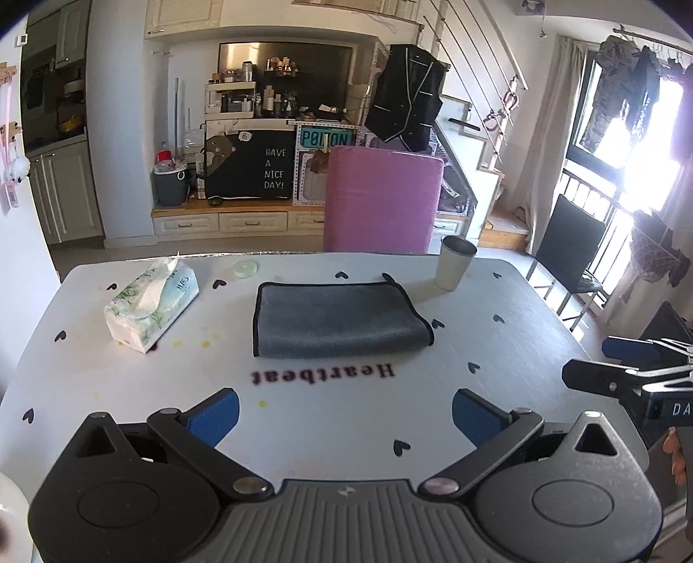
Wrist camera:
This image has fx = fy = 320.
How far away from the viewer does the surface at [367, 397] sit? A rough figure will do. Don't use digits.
forty-six centimetres
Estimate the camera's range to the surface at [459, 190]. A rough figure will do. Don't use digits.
two hundred twenty-four centimetres
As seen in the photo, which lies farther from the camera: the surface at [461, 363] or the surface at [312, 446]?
the surface at [461, 363]
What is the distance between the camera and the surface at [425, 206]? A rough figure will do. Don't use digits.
two hundred three centimetres
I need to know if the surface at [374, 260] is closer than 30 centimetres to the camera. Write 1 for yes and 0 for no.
0
